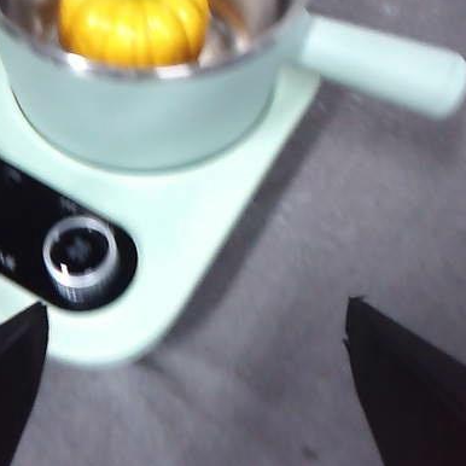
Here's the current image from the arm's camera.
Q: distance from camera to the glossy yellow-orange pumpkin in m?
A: 0.275
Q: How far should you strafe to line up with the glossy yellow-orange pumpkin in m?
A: left: 0.031
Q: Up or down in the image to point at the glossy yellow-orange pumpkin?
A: up
